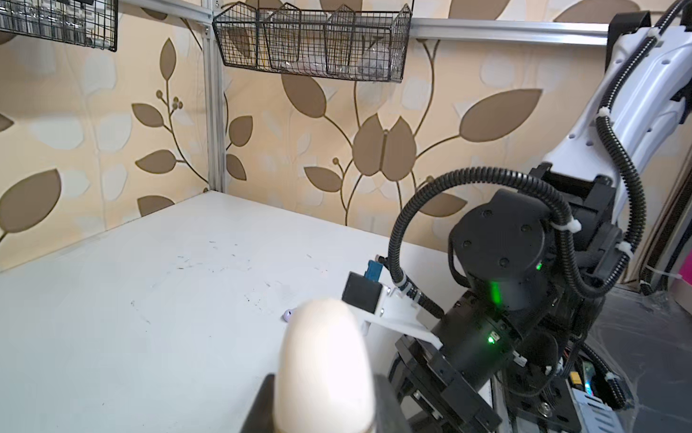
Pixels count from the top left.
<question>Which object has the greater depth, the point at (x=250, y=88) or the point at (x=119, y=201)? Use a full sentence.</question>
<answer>Given the point at (x=250, y=88) and the point at (x=119, y=201), the farther one from the lens is the point at (x=250, y=88).</answer>
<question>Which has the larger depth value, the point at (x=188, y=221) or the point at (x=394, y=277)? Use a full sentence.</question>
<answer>Of the point at (x=188, y=221) and the point at (x=394, y=277), the more remote from the camera is the point at (x=188, y=221).</answer>
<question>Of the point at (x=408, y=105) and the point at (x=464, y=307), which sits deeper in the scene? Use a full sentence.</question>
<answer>From the camera's viewpoint, the farther of the point at (x=408, y=105) and the point at (x=464, y=307) is the point at (x=408, y=105).</answer>
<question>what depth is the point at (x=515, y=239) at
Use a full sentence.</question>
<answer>The depth of the point at (x=515, y=239) is 226 mm.</answer>
